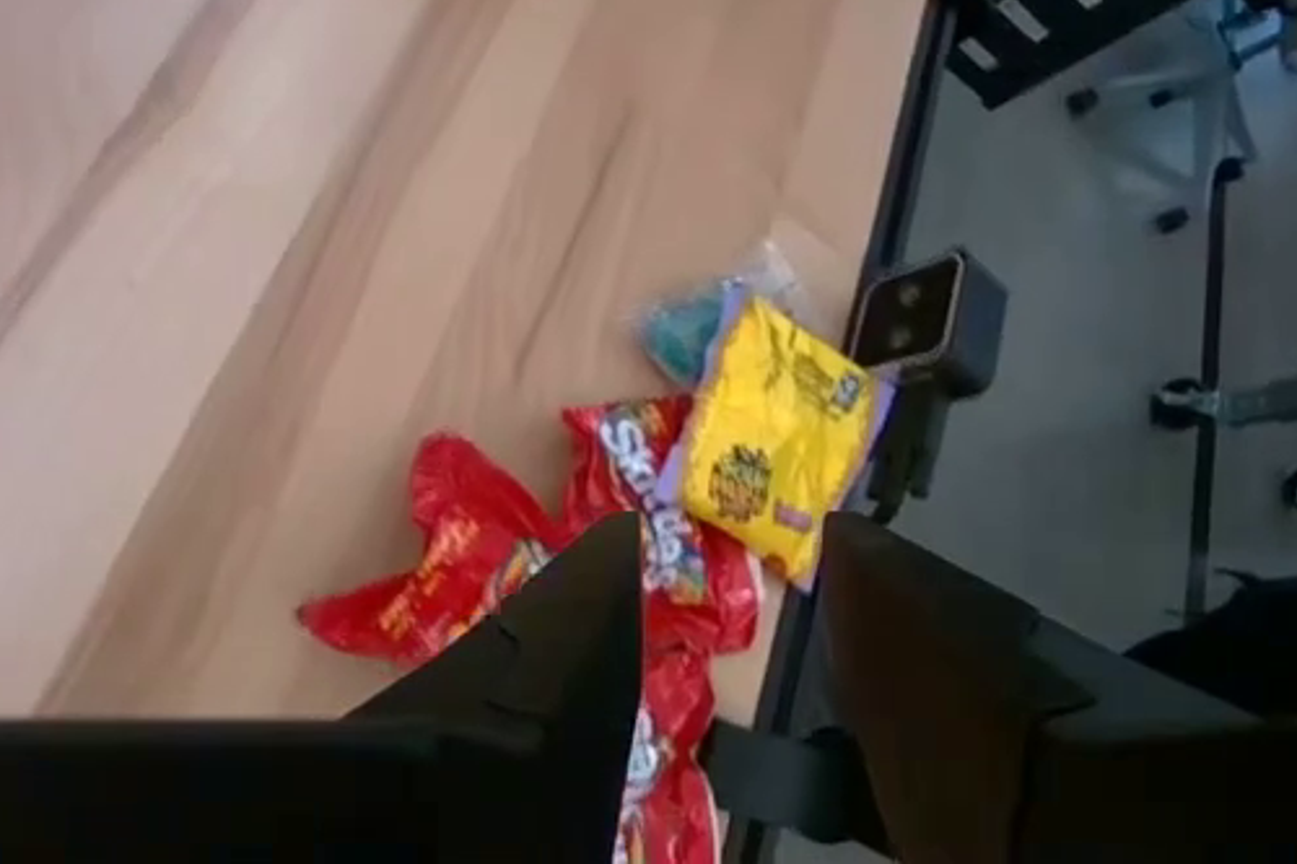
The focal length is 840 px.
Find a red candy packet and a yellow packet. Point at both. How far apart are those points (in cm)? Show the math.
Red candy packet: pixel (701, 577), depth: about 25.6 cm
Yellow packet: pixel (763, 463), depth: about 25.8 cm
Difference across the image: about 3.9 cm
Depth difference = 25.8 - 25.6 = 0.2 cm
Straight-line distance = sqrt(difference across the image^2 + depth difference^2) = sqrt(3.9^2 + 0.2^2) = 3.9 cm
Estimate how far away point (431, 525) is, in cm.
20.3
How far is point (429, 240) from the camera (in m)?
0.244
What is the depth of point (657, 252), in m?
0.284
